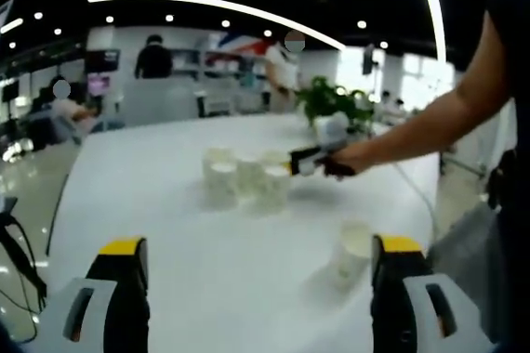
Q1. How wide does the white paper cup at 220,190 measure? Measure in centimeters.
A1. 6.1

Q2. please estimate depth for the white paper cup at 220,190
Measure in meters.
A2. 0.378

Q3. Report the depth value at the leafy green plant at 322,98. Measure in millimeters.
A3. 804

